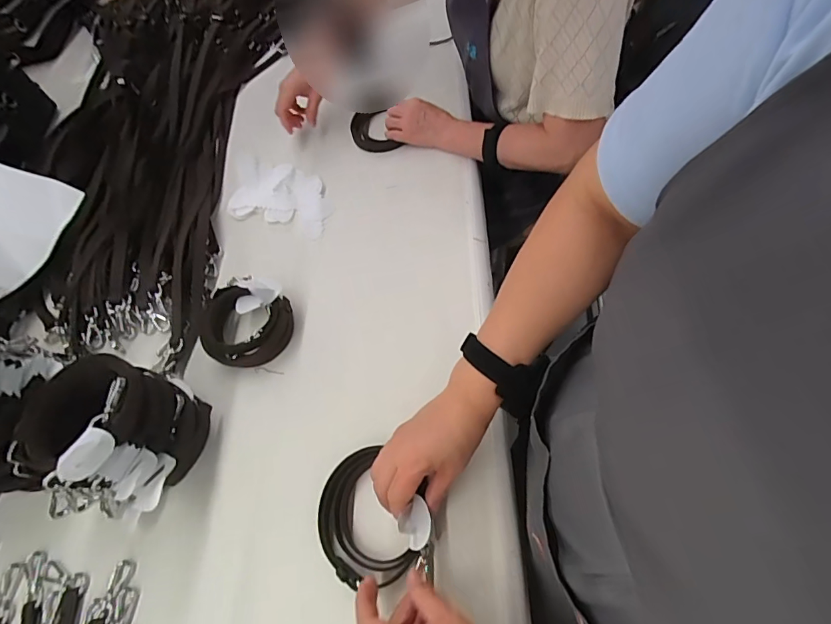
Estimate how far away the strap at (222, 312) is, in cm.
57.5
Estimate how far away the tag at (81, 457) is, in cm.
40.0
